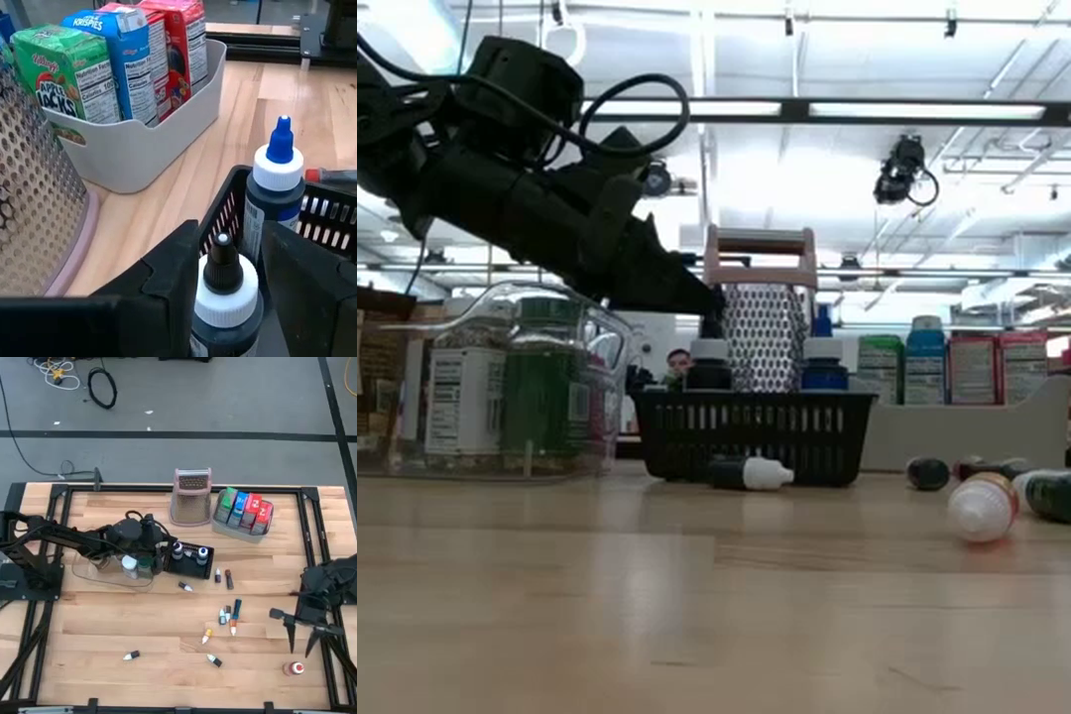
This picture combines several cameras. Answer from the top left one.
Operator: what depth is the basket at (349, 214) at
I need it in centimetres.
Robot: 22.3
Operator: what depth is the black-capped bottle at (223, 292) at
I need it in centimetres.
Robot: 12.1
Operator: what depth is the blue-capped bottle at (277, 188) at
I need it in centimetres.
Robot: 17.6
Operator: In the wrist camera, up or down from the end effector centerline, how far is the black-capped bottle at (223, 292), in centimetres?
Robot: down 2.5
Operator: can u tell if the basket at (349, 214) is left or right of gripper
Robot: right
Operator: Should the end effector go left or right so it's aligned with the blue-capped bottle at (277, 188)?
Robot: right
